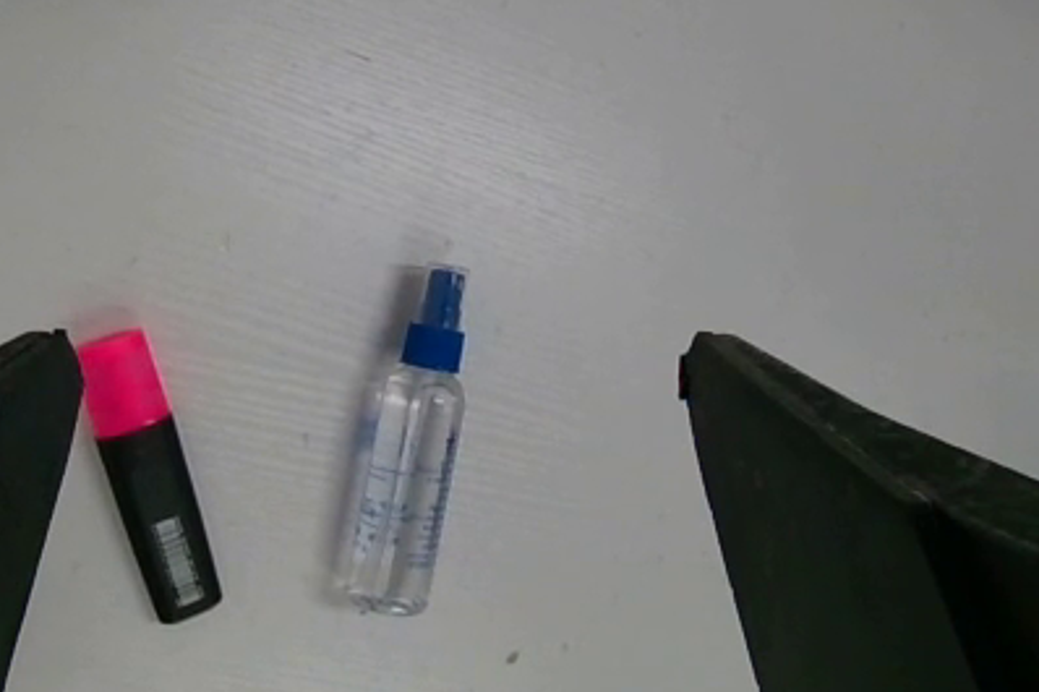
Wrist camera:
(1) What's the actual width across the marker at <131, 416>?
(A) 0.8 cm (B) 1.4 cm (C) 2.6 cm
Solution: (C) 2.6 cm
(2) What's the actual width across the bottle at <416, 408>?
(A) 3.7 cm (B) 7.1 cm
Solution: (A) 3.7 cm
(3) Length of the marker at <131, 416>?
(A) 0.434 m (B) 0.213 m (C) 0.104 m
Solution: (C) 0.104 m
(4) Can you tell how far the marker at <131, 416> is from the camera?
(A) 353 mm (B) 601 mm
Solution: (A) 353 mm
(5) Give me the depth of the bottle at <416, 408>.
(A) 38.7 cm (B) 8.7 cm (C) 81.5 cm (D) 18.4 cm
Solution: (A) 38.7 cm
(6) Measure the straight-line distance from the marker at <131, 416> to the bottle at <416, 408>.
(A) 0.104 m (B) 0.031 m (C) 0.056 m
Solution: (A) 0.104 m
